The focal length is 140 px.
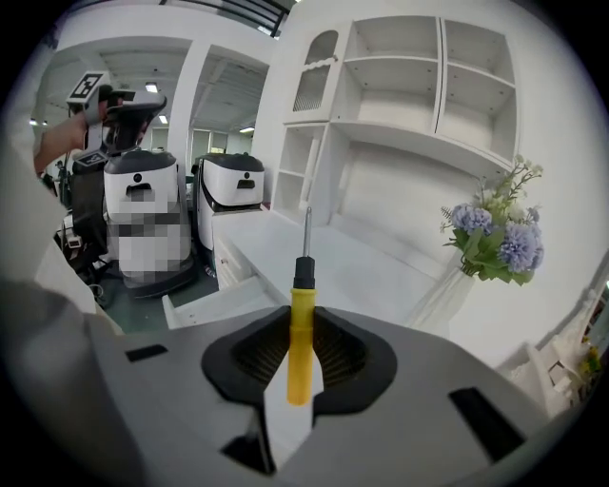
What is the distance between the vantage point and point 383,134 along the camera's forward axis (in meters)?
0.452

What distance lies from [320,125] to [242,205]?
890 millimetres

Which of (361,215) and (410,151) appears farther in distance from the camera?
(361,215)

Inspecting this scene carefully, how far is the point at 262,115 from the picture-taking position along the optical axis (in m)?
1.295

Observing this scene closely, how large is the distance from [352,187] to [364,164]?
0.500 feet

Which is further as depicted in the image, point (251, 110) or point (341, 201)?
point (251, 110)

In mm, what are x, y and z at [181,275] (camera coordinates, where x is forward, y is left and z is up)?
(948, 1013, -300)

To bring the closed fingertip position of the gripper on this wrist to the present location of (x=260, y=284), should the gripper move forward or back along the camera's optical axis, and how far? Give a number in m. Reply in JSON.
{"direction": "forward", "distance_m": 0.335}

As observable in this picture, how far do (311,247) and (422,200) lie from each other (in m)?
0.571

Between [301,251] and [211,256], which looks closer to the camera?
[301,251]

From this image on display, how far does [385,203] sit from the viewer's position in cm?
68.0

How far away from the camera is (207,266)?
4.008ft

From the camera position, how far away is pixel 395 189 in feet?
2.073

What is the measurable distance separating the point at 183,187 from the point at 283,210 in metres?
1.197

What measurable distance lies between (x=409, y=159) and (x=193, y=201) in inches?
67.32

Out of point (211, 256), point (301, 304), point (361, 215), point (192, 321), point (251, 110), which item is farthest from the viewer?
point (251, 110)

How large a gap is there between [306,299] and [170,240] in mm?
1168

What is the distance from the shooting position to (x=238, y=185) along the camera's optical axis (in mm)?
1036

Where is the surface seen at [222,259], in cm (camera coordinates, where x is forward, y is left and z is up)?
(56.8, 35.5, -8.8)

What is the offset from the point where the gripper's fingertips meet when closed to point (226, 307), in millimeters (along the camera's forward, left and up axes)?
(251, 214, -144)

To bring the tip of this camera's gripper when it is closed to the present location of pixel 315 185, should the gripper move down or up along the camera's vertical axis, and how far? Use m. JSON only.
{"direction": "up", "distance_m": 0.295}

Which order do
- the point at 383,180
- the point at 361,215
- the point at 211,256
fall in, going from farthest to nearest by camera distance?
the point at 211,256 > the point at 361,215 > the point at 383,180

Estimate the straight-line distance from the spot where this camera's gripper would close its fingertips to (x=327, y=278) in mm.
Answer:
331

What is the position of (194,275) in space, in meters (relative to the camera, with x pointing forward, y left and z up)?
(1.067, 0.969, -0.322)

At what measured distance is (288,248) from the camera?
0.522 m

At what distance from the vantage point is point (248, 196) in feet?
3.802

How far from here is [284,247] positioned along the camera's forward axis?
1.712 feet
